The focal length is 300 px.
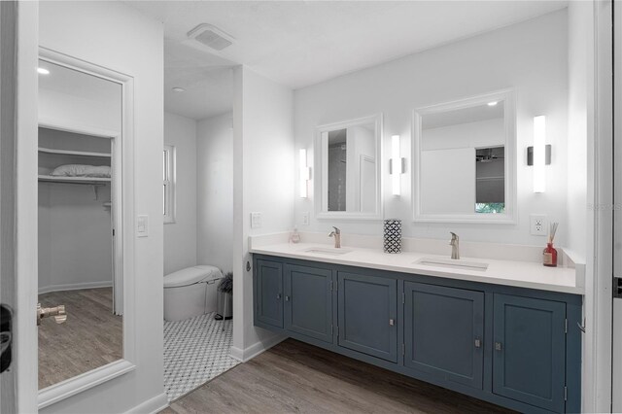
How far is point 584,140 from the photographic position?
4.14 feet

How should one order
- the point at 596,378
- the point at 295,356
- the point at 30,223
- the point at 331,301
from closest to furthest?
the point at 30,223
the point at 596,378
the point at 331,301
the point at 295,356

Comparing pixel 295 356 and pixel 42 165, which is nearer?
pixel 42 165

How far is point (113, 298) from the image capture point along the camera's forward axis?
176 centimetres

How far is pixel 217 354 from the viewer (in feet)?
8.39

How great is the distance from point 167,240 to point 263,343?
200cm

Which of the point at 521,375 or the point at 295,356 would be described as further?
the point at 295,356

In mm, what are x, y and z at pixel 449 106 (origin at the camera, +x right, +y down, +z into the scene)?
(1032, -750, 2230)

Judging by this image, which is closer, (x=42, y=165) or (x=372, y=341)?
(x=42, y=165)

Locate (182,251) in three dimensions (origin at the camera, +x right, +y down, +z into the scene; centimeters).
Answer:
(-172, 59, 401)

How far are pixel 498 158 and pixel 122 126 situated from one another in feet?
7.95

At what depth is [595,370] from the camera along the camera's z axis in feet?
3.26

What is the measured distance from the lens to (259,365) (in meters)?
2.39

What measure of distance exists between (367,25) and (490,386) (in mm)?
2267

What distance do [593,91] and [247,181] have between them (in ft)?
7.14

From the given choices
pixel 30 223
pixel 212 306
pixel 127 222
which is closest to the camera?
pixel 30 223

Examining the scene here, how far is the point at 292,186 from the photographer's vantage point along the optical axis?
3064 mm

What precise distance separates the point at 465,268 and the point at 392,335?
632 mm

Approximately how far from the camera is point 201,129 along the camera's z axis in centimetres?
414

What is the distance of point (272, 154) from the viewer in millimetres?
2828

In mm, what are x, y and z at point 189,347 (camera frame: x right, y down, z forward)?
(-1085, 1250, 2662)

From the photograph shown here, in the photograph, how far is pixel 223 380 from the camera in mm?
2182

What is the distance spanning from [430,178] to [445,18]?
3.52 feet
